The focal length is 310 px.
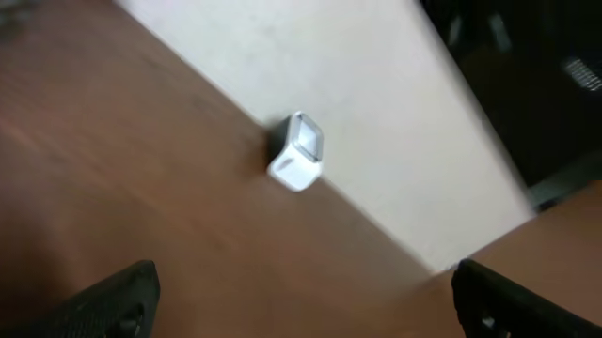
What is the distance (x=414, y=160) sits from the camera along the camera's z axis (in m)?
0.75

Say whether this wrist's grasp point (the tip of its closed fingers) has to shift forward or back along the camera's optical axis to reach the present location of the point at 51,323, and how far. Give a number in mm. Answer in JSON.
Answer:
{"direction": "back", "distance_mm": 37}

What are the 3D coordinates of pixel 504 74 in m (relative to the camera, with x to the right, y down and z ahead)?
(0.433, -0.204, 0.651)

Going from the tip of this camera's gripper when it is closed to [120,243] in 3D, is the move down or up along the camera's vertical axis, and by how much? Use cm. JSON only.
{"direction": "down", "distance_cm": 2.7}

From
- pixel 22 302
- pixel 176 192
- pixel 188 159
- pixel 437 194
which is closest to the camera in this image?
pixel 22 302

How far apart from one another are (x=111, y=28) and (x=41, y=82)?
17.9cm

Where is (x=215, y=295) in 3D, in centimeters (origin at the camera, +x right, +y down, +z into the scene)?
(-8.3, 12.0, 29.0)

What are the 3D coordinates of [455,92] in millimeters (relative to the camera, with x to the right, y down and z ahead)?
(324, -164, 647)

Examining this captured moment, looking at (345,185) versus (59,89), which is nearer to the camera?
(59,89)

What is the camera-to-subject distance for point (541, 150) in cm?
79.4

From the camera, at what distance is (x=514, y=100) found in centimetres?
69.5

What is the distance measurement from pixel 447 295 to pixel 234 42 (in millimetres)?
1002

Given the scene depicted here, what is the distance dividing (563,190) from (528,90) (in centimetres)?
42.1

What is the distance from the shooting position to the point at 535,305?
2.56 inches

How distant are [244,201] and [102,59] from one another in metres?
0.24

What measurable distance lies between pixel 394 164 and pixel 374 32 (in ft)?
1.05

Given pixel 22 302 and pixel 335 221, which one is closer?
pixel 22 302

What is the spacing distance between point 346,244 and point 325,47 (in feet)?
1.25

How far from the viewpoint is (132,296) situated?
0.08 meters

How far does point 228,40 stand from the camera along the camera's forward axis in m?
0.54

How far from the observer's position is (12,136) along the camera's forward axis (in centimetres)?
23.0

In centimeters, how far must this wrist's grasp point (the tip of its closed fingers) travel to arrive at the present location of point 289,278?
32.0

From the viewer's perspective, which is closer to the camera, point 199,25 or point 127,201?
point 127,201

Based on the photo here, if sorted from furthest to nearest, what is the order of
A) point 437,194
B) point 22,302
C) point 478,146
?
point 437,194
point 478,146
point 22,302

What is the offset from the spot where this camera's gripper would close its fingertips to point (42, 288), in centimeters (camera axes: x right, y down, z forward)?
(-16.2, 4.1, 9.4)

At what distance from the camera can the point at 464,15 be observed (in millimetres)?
566

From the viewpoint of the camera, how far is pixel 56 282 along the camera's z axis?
19.7 centimetres
